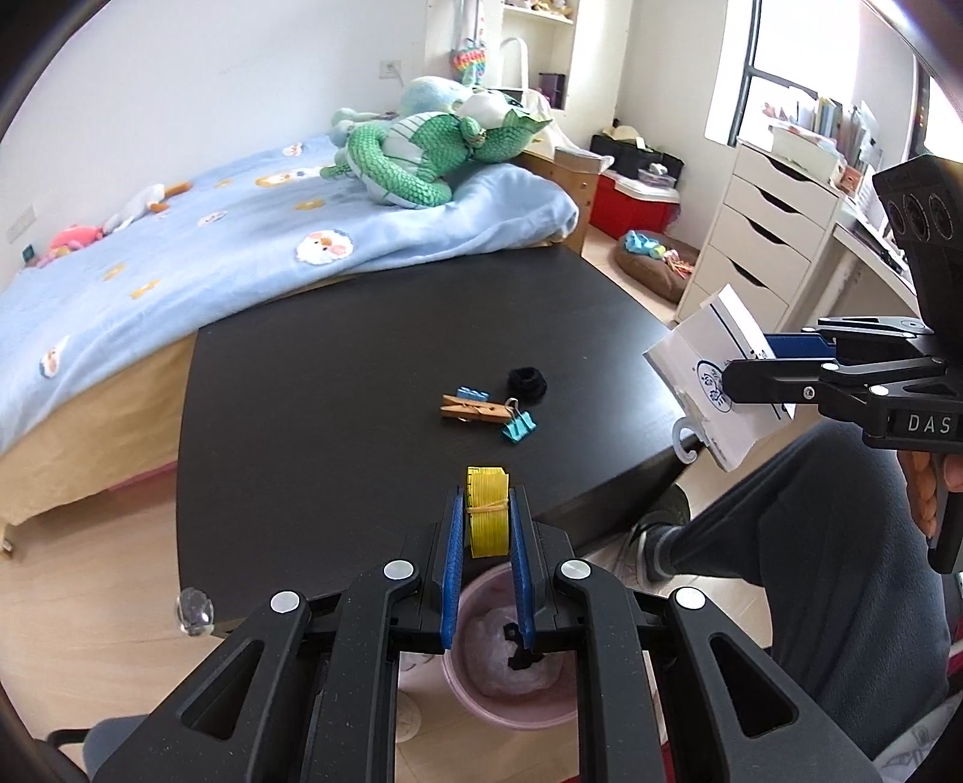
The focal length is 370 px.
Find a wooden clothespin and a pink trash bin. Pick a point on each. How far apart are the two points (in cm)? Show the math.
Wooden clothespin: at (452, 406), depth ≈ 31.6 cm
Pink trash bin: at (546, 708), depth ≈ 34.9 cm
Offset across the image ≈ 39.1 cm
Depth offset = 34.9 - 31.6 = 3.3 cm
Distance = √(offset across the image² + depth offset²) = √(39.1² + 3.3²) = 39.2 cm
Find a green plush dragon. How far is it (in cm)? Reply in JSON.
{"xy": [402, 161], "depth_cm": 50.2}
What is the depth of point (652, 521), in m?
0.59
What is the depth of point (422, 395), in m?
0.34
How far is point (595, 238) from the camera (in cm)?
154.2
